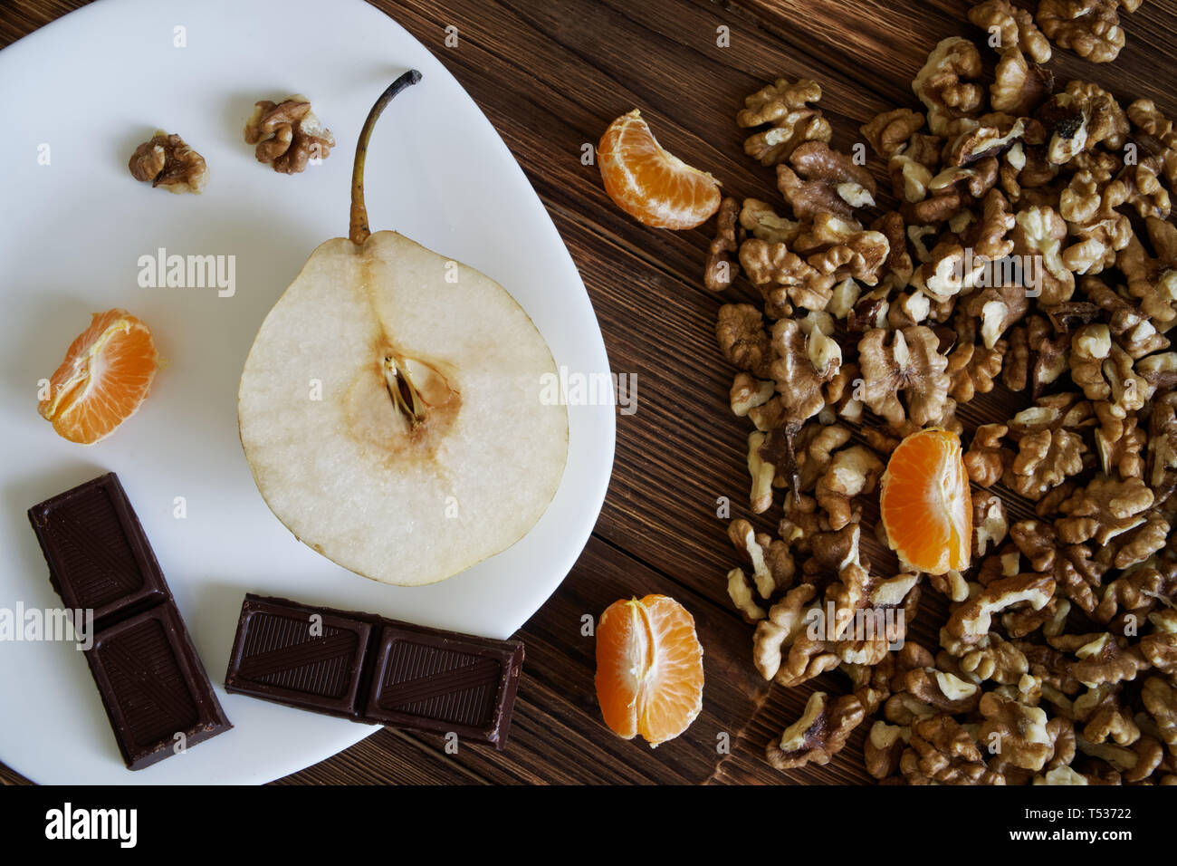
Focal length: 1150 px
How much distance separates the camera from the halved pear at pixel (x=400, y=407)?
Around 26.7 cm.
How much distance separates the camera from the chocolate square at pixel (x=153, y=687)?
Around 29.7 cm.
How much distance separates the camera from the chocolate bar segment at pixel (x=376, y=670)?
Around 30.1 cm.
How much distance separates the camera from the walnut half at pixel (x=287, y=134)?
Around 29.9 cm.
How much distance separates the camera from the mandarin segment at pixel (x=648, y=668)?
Around 30.8 cm.
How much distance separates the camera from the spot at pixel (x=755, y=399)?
Around 32.6 cm.
